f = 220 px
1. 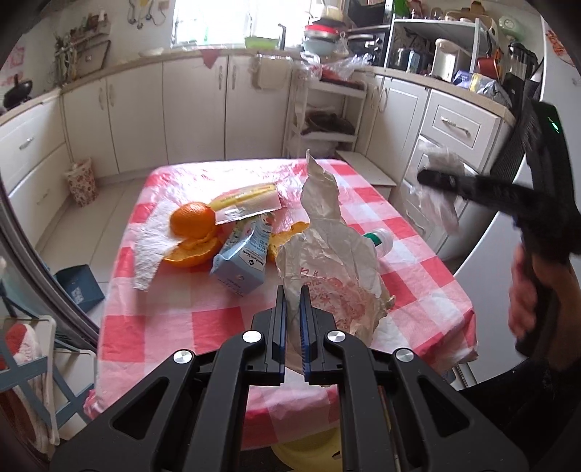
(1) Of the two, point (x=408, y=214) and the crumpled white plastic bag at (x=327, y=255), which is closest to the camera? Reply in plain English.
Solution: Pretty sure it's the crumpled white plastic bag at (x=327, y=255).
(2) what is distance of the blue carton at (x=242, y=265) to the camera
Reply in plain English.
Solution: It's about 20.7 cm away.
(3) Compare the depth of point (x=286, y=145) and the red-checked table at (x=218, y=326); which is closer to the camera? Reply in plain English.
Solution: The red-checked table at (x=218, y=326), it seems.
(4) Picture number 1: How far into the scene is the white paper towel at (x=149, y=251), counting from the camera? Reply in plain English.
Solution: Somewhere near 22.8 cm.
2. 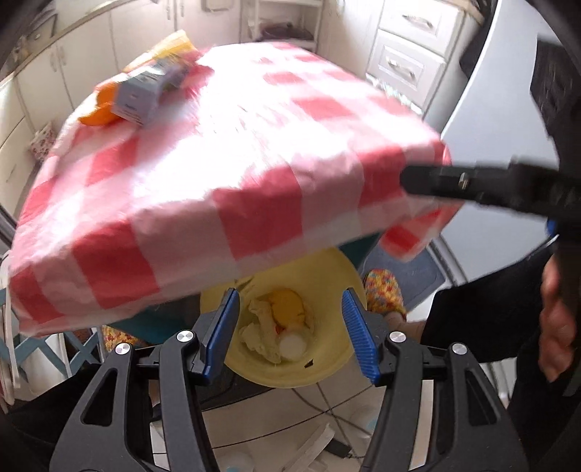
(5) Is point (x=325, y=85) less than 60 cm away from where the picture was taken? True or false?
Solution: true
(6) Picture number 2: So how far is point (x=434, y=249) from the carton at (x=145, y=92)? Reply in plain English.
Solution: Approximately 80.0 cm.
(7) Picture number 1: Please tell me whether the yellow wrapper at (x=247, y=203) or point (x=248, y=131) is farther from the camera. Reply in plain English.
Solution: The more distant is point (x=248, y=131).
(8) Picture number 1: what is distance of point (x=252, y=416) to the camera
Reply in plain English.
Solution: Its depth is about 14.2 cm.
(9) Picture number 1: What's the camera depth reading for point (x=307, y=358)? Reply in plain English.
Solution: I'd estimate 7.3 cm.
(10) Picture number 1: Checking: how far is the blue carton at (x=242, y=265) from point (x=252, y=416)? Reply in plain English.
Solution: 14.2 cm
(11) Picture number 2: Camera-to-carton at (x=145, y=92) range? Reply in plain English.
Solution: That's 14.0 cm.
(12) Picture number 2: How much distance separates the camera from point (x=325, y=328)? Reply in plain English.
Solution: It's 42.8 cm away.
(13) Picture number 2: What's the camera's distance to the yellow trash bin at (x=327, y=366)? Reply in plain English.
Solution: That's 26.0 cm.
